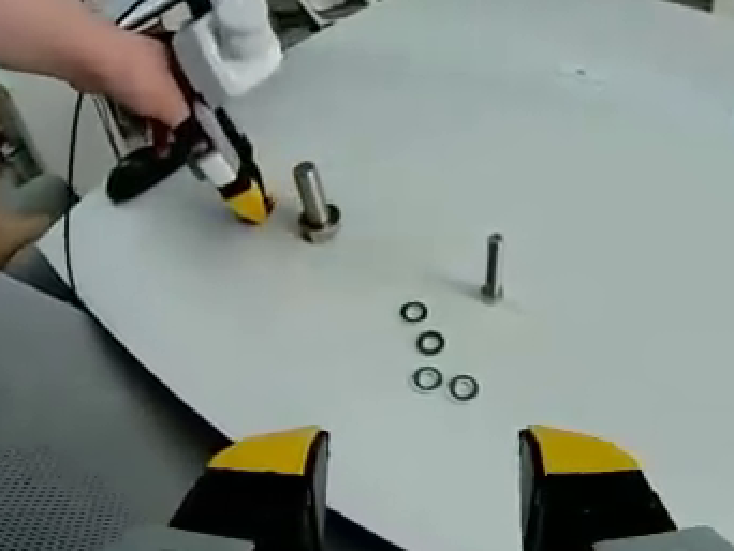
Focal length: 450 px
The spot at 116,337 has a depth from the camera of 35.1 cm.
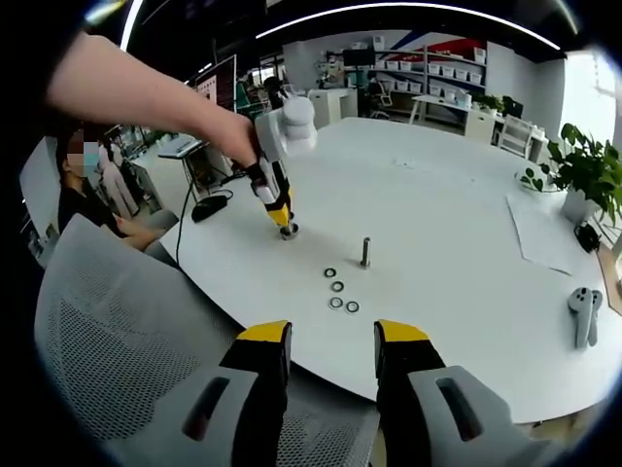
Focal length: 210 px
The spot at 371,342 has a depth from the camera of 23.1 cm.
